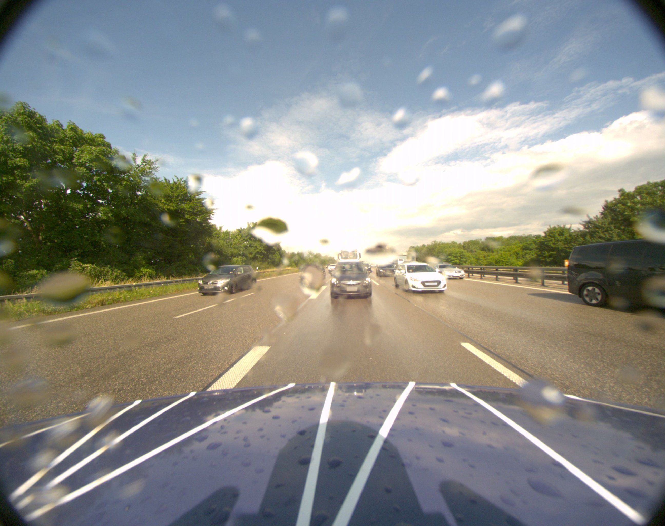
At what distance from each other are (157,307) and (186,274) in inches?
424

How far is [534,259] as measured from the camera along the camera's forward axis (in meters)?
47.4

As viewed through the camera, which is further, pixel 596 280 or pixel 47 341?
pixel 596 280

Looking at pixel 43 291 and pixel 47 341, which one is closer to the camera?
pixel 47 341

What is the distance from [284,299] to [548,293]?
12240mm

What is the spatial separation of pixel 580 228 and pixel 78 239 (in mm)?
54912

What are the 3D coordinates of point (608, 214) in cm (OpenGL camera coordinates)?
(3794, 704, -3222)

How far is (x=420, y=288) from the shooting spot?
11.3 meters

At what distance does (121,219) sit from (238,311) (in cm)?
1519

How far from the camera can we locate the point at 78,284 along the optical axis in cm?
1197

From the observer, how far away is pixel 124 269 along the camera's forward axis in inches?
589

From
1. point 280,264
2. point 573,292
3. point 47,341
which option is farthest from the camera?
point 280,264

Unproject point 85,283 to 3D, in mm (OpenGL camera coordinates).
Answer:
(-13113, -971, -12332)

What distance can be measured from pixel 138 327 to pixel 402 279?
35.2 ft

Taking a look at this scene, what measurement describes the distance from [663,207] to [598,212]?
6415 millimetres

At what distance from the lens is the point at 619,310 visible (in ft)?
22.9

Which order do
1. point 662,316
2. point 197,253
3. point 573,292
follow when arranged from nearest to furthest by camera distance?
1. point 662,316
2. point 573,292
3. point 197,253

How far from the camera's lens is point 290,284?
18.6 m

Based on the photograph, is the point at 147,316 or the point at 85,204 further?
the point at 85,204

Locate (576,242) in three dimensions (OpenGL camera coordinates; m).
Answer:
(35.52, 3.34, -34.12)

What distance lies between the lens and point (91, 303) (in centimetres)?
959

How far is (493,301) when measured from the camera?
9099 mm

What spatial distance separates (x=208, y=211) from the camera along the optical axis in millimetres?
19959
